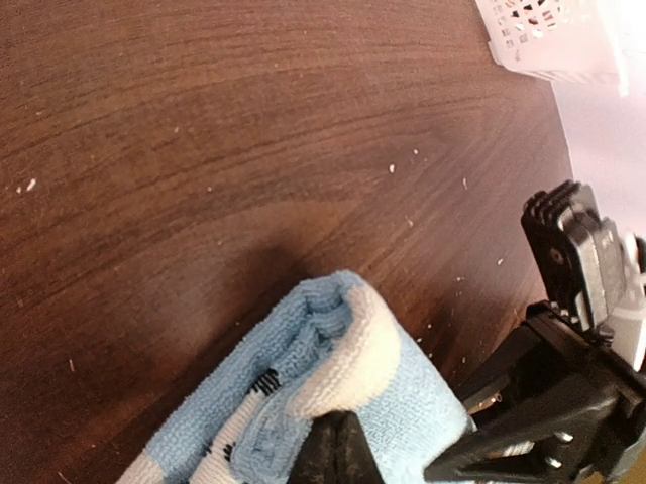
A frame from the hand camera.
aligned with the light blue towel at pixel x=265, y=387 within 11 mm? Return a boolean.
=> false
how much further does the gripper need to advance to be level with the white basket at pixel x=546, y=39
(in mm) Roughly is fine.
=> approx. 174 mm
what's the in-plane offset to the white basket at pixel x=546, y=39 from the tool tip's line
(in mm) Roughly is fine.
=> 159 mm to the right; 156 mm up
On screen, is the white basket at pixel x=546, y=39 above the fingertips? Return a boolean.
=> true
